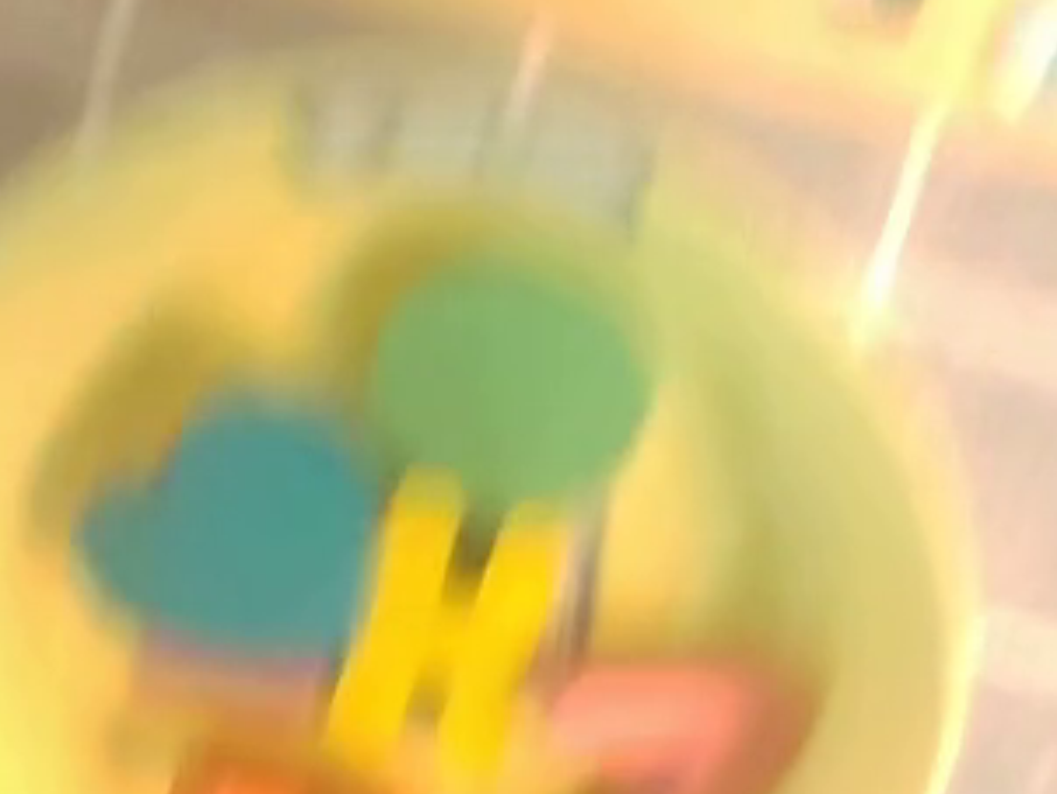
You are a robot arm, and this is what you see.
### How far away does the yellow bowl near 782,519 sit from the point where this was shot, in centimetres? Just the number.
26.2

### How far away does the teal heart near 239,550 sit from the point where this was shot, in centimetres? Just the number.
24.5

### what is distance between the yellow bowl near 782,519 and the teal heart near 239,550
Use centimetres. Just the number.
6.6

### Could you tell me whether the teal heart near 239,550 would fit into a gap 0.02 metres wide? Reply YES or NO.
NO.

